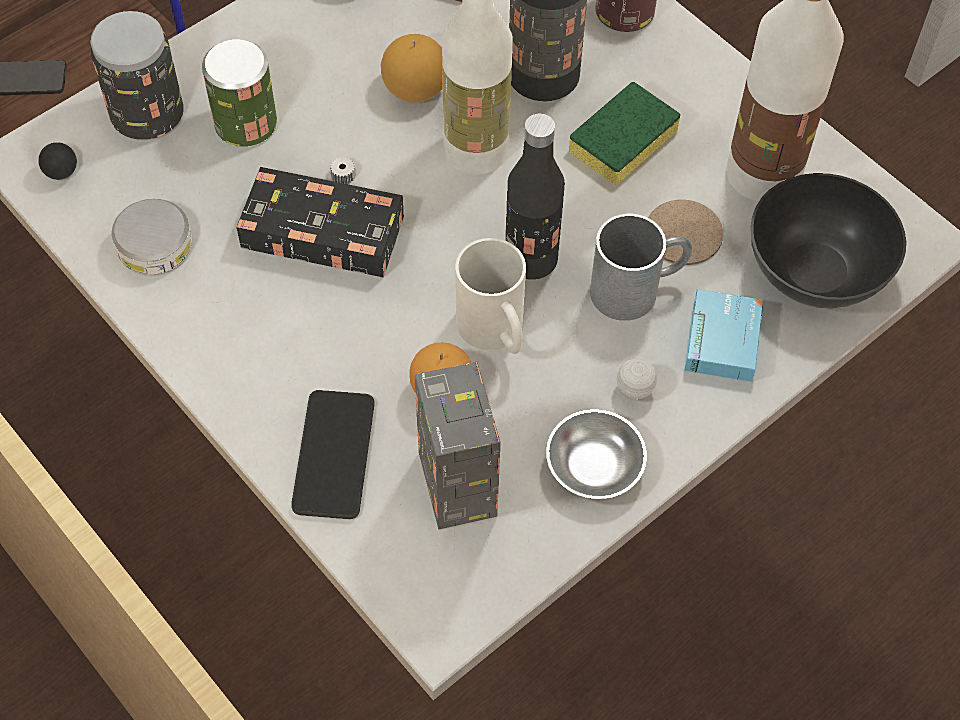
From where the picture was taken, the coaster at [689, 226] is about 1.76 m away.
As far as I can tell, the box at [321, 221] is 1.72 m from the camera.
The range from the camera to the surface at [591, 128] is 1.80 m.
The bottle at [536, 199] appears at a camera distance of 1.61 m.
